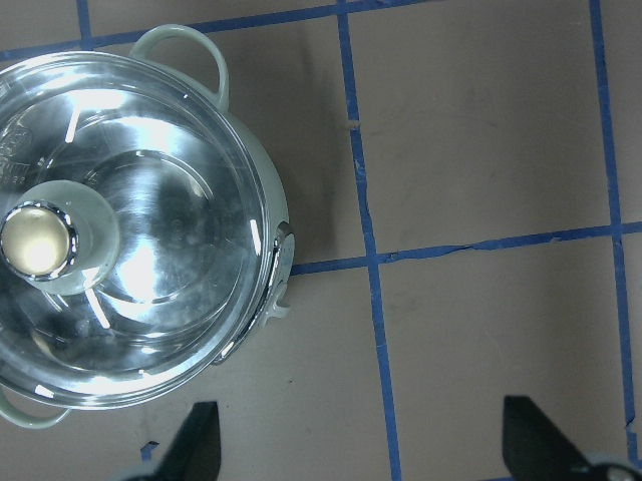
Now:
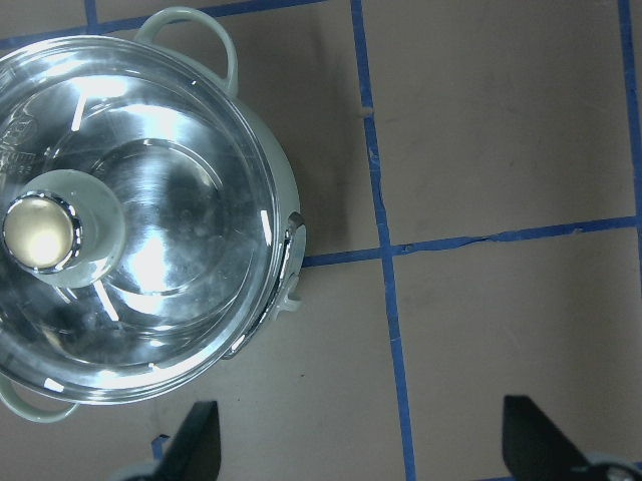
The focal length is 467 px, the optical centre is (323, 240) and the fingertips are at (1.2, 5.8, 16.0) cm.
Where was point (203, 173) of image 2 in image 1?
[194, 184]
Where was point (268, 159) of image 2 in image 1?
[257, 170]
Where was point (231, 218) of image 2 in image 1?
[221, 227]
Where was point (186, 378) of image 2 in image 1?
[175, 383]
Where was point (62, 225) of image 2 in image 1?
[58, 234]
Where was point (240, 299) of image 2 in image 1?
[230, 305]
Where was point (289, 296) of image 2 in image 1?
[278, 303]
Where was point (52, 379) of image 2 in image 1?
[43, 385]
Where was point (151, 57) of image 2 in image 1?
[145, 72]
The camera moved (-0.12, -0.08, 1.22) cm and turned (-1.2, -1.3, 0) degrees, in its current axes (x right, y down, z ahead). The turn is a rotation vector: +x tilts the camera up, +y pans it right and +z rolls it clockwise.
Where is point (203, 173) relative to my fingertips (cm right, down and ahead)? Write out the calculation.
Same point in image 1: (194, 184)
Lens distortion: small
Corrected for the turn = (194, 184) rotated by (1.2, 1.3, 0) degrees = (205, 174)
Disparity in x = 205 - 203 = 2 px, too small to triangulate
Depth by eye: about 34.2 cm
Right of the camera = (x - centre x) * depth / focal length = (203 - 323) * 34.2 / 467 = -8.8 cm
Down from the camera = (y - centre y) * depth / focal length = (173 - 240) * 34.2 / 467 = -4.9 cm
From the fingertips = (right, down, depth) - fingertips = (-8.8, -4.9, 34.2) - (1.2, 5.8, 16.0) = (-10.0, -10.7, 18.2) cm
Is that point where the fingertips would close? no
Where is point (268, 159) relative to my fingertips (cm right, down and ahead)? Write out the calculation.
Same point in image 1: (257, 170)
Lens distortion: small
Corrected for the turn = (257, 170) rotated by (1.2, 1.3, 0) degrees = (268, 160)
Disparity in y = 160 - 159 = 1 px, too small to triangulate
Depth by eye: about 31.1 cm
Right of the camera = (x - centre x) * depth / focal length = (268 - 323) * 31.1 / 467 = -3.7 cm
Down from the camera = (y - centre y) * depth / focal length = (159 - 240) * 31.1 / 467 = -5.4 cm
From the fingertips = (right, down, depth) - fingertips = (-3.7, -5.4, 31.1) - (1.2, 5.8, 16.0) = (-4.9, -11.2, 15.1) cm
Is that point where the fingertips would close? no
